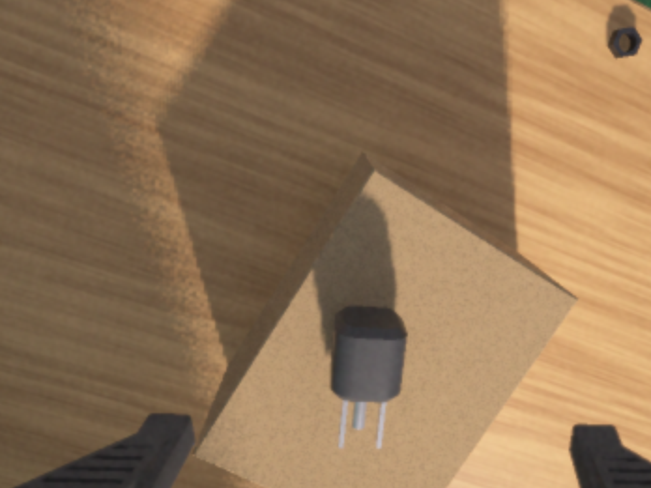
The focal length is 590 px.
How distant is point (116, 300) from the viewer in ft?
0.960

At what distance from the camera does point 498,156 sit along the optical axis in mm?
275

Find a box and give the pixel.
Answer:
(449, 358)

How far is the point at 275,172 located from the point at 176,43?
0.220 ft

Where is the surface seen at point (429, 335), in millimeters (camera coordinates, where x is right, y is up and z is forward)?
(39, -34, 214)

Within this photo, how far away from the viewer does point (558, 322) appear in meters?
0.213

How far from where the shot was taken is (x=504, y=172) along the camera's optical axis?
277 millimetres

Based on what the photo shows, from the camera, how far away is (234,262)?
28.8 cm

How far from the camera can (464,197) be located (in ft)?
0.917

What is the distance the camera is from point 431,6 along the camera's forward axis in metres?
0.261

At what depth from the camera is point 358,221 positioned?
0.673 feet

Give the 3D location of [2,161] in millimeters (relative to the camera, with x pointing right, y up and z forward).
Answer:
(-134, 35, 279)

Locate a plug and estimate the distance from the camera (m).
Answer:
[367, 361], 0.188 m
